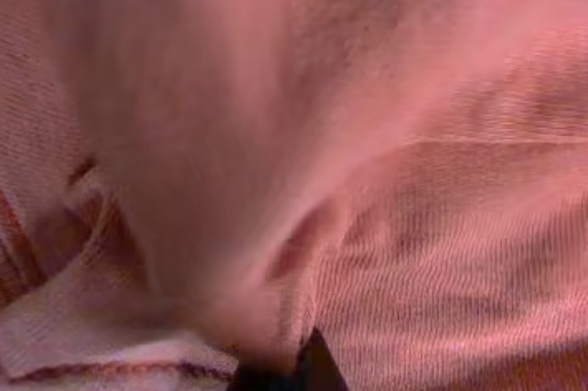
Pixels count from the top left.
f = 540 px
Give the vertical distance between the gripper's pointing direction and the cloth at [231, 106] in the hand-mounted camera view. up 4.4cm
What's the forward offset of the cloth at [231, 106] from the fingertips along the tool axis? 0.8cm
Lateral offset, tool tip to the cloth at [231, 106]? left 0.9cm
